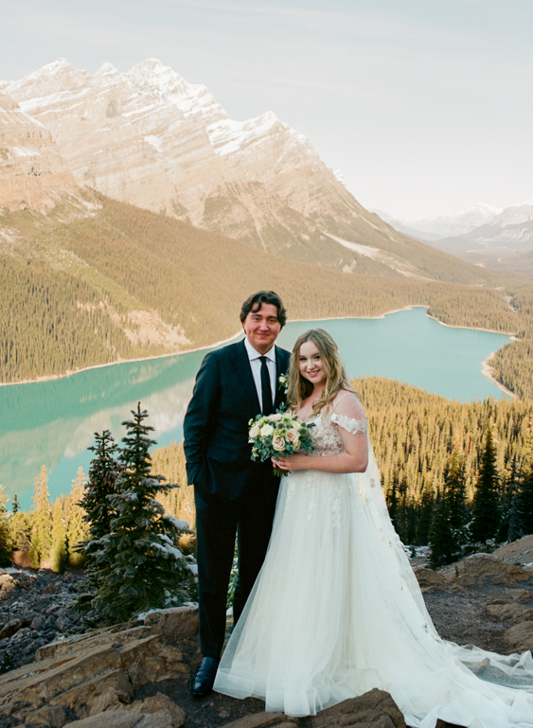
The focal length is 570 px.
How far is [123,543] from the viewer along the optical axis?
1020 cm

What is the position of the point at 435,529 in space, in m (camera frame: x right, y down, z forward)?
(7.89, 7.77, 26.34)

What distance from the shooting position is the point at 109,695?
3874mm

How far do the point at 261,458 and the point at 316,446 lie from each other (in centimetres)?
42

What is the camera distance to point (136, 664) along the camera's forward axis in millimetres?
4409

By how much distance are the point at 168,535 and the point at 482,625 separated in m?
6.39

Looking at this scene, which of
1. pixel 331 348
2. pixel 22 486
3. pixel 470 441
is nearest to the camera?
pixel 331 348

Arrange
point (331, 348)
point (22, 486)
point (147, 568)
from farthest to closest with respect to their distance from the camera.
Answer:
point (22, 486), point (147, 568), point (331, 348)

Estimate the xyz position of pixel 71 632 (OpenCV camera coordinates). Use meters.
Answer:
(-4.22, 5.85, 12.69)

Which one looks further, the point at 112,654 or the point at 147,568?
the point at 147,568

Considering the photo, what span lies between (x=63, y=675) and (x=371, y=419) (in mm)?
61612

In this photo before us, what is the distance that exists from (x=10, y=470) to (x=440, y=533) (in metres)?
56.9

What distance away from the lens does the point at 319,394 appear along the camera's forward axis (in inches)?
164

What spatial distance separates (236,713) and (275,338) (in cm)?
257

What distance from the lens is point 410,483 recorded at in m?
43.2

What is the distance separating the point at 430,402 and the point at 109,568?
6482 cm

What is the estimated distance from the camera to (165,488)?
413 inches

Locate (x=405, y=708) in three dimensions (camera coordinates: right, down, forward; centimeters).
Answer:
(91, 224, 371)

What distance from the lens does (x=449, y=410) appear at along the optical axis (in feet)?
210

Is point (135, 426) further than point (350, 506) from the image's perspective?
Yes

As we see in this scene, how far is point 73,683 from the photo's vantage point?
4194 mm

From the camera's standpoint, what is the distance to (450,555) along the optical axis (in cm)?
2631

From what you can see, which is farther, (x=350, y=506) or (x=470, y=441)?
(x=470, y=441)
